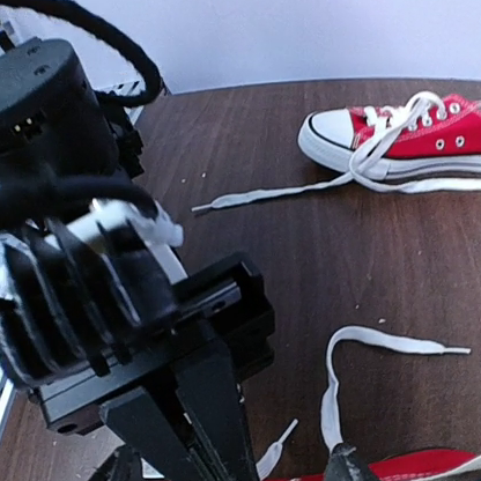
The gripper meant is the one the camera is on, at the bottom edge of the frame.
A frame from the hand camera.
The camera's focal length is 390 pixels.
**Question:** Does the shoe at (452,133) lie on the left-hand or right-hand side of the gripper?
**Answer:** right

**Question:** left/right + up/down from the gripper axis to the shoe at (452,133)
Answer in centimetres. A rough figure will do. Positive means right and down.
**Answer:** [20, -7]

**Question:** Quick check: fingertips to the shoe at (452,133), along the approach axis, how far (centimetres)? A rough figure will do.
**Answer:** 26

